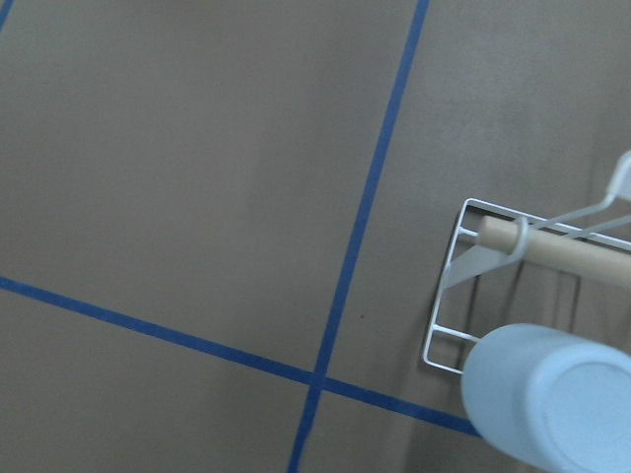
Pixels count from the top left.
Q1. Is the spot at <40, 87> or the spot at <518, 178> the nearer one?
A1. The spot at <518, 178>

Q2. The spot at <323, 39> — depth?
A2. Roughly 16.1 inches

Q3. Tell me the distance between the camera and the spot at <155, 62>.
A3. Roughly 16.6 inches

